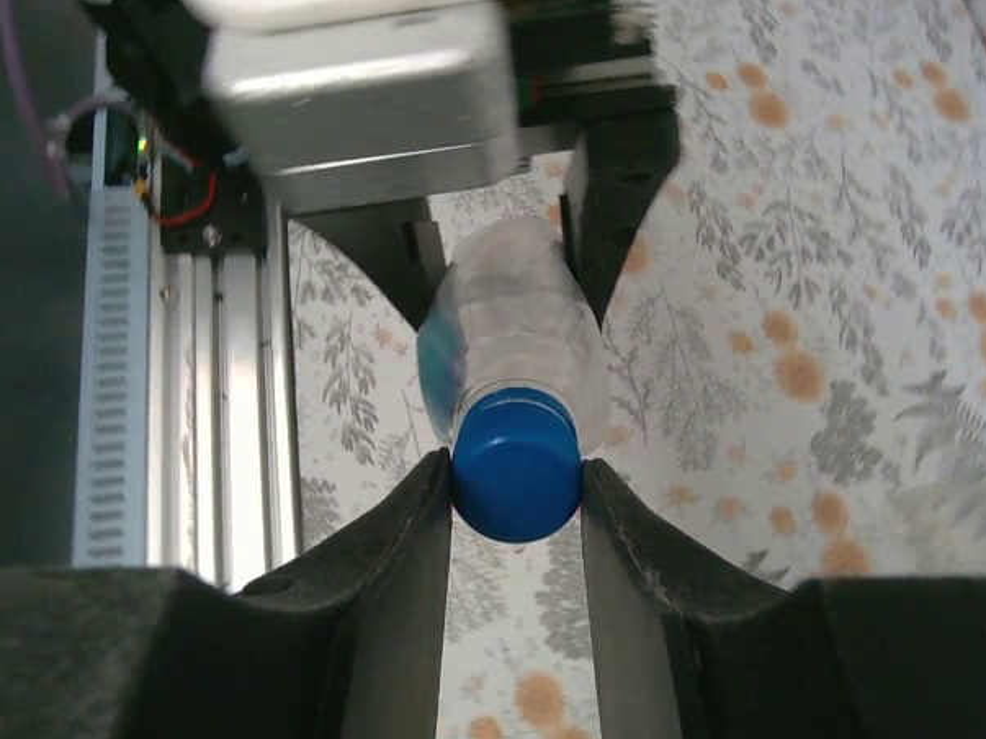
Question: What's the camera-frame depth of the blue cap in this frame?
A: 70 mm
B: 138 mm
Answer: B: 138 mm

